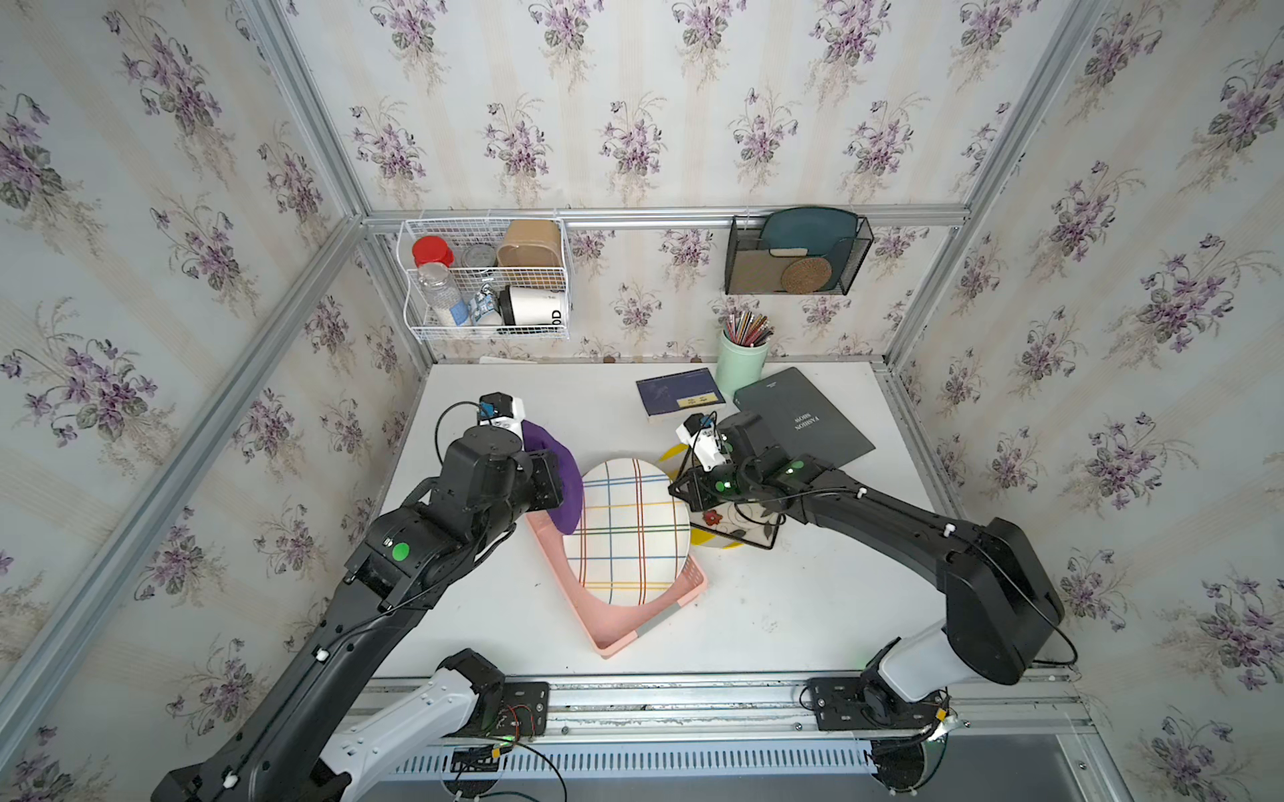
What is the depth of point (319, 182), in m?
0.862
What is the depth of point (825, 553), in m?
0.906
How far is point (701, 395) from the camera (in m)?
1.141
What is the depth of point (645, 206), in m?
0.981
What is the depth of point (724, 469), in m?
0.734
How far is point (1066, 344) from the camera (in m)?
0.791
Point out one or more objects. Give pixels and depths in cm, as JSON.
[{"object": "round cork coaster", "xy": [803, 275], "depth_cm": 99.6}]
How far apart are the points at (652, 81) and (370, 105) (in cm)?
47.8
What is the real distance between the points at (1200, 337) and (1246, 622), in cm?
33.6
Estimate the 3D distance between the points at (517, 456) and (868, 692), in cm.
57.5
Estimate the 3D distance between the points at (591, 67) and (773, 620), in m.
0.971
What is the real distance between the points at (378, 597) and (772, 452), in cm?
48.3
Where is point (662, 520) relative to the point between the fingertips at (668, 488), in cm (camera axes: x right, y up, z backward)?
-1.0, -5.8, -0.7
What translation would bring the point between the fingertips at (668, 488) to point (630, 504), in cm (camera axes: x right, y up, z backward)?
-6.5, -3.4, -2.9
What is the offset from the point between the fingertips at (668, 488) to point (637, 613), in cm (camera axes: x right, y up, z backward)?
-5.2, -20.8, 1.4
